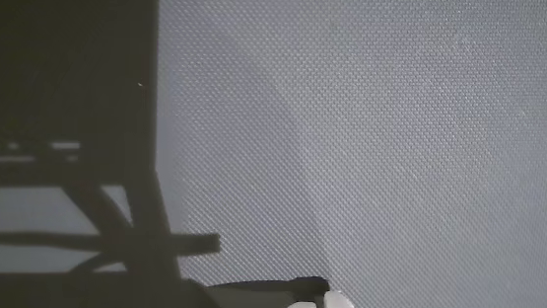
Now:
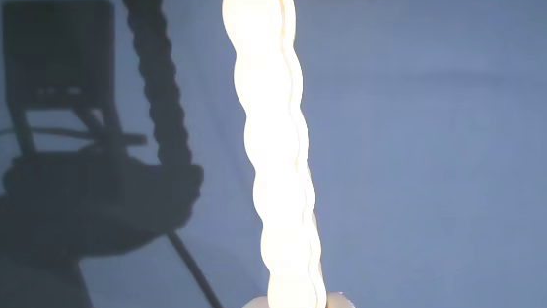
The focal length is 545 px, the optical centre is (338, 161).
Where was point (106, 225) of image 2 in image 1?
out of view
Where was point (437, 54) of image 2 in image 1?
out of view
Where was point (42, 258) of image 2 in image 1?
out of view
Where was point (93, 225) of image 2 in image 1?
out of view
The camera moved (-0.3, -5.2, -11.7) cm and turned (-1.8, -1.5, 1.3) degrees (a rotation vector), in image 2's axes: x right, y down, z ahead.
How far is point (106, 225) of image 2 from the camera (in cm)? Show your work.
Match in image 1: out of view, so can't triangulate
Depth by eye ≈ 23.3 cm
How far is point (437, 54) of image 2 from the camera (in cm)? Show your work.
Match in image 1: out of view, so can't triangulate
Depth by eye ≈ 22.6 cm
